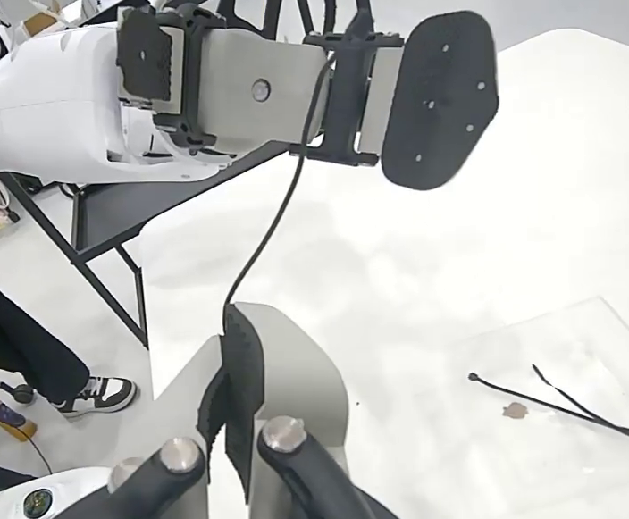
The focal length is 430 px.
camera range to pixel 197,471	0.073 m.
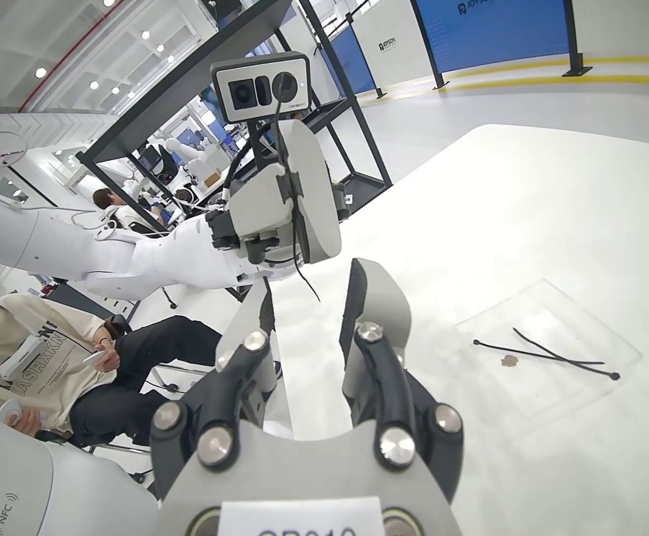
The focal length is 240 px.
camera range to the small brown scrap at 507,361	0.223 m.
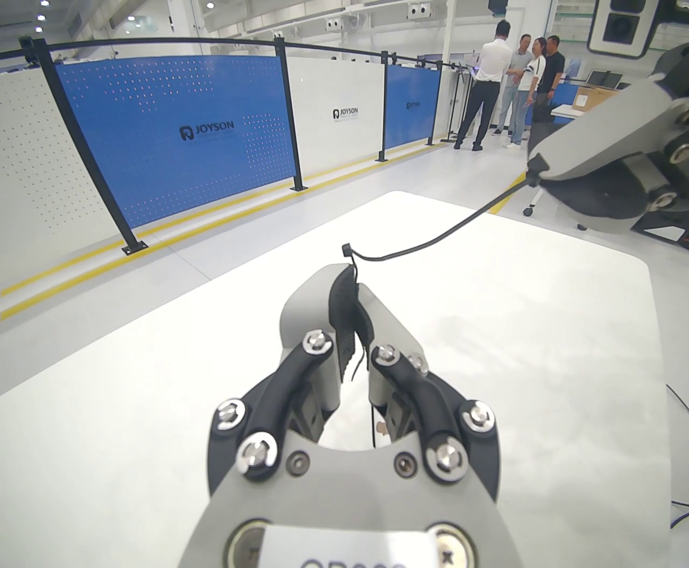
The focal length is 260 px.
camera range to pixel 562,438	0.230 m.
